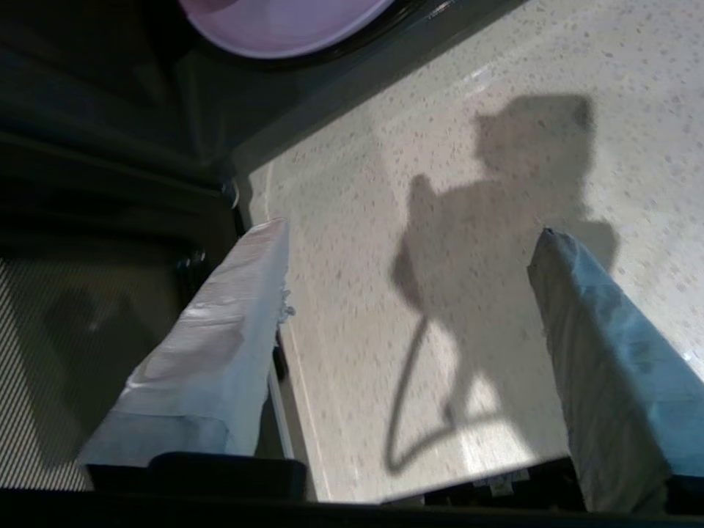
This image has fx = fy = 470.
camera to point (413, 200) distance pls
12.3in

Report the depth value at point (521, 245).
11.1in

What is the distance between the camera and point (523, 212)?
11.1in

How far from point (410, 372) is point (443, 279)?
2.5in

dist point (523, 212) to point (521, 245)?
0.8in

